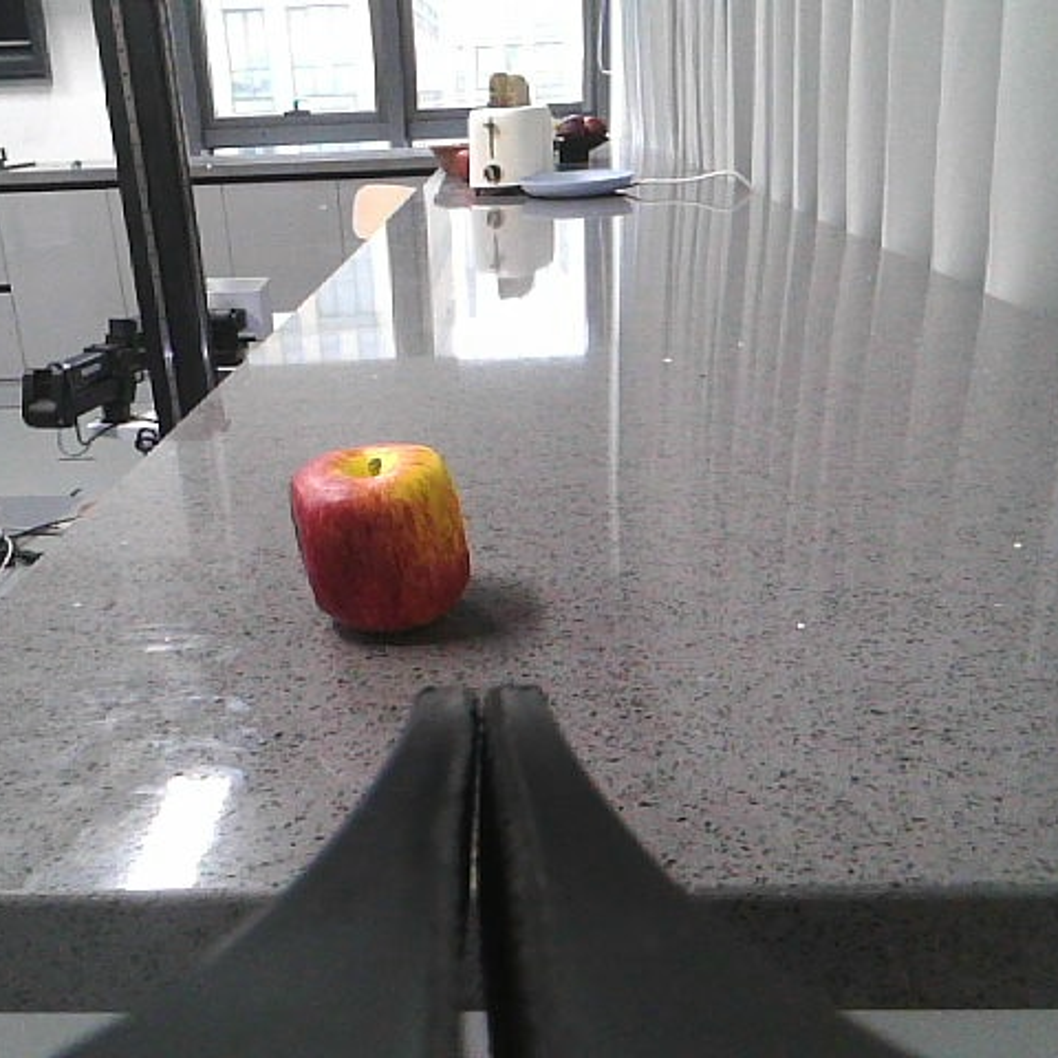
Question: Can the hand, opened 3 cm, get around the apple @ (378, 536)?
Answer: No

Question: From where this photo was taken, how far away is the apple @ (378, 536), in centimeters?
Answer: Roughly 40.0 cm

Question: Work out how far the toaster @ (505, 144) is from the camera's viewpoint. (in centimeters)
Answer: Roughly 220.7 cm

